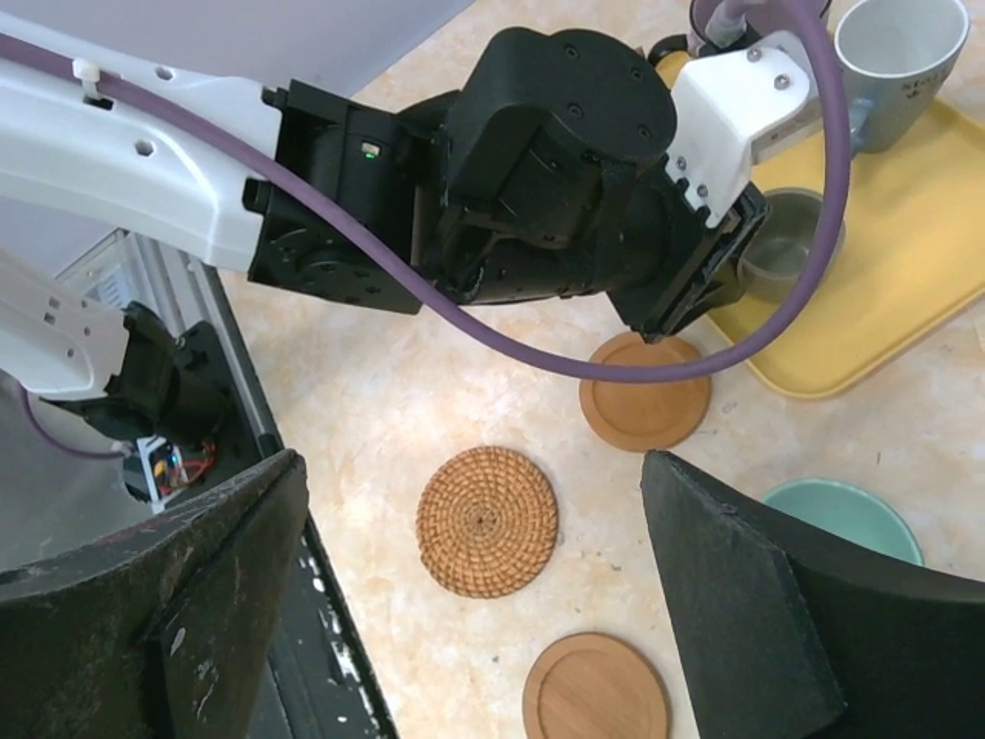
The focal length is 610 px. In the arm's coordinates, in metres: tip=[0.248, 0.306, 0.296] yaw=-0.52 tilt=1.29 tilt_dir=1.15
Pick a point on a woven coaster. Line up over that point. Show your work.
Woven coaster: at (487, 521)
Where the gripper would land: (618, 564)
Offset right in the picture: about -0.090 m
Offset up in the picture: about 0.033 m
Picture right, in the arm's axes = (cos(yaw), sin(yaw)) = (cos(-0.52), sin(-0.52)) = (0.868, -0.497)
Picture up, in the arm's axes = (-sin(yaw), cos(yaw)) = (0.497, 0.868)
Move = offset right * picture right + offset up * picture up = -0.090 * (0.868, -0.497) + 0.033 * (0.497, 0.868) = (-0.062, 0.073) m
Goal = tip + move = (0.248, 0.306) + (-0.062, 0.073) = (0.186, 0.379) m
Distance to move = sqrt((-0.062)^2 + 0.073^2) = 0.096 m
Lined up to begin with (within 0.02 m)? 0.096 >= 0.02, so no
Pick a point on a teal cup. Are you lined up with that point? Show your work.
Teal cup: at (847, 516)
Where the gripper would land: (618, 564)
Offset right in the picture: about 0.129 m
Offset up in the picture: about 0.016 m
Picture right, in the arm's axes = (cos(yaw), sin(yaw)) = (cos(-0.52), sin(-0.52)) = (0.868, -0.497)
Picture up, in the arm's axes = (-sin(yaw), cos(yaw)) = (0.497, 0.868)
Move = offset right * picture right + offset up * picture up = 0.129 * (0.868, -0.497) + 0.016 * (0.497, 0.868) = (0.120, -0.050) m
Goal = tip + move = (0.248, 0.306) + (0.120, -0.050) = (0.368, 0.256) m
Distance to move = sqrt(0.120^2 + (-0.050)^2) = 0.130 m
Lined up (within 0.02 m)? 0.130 >= 0.02, so no
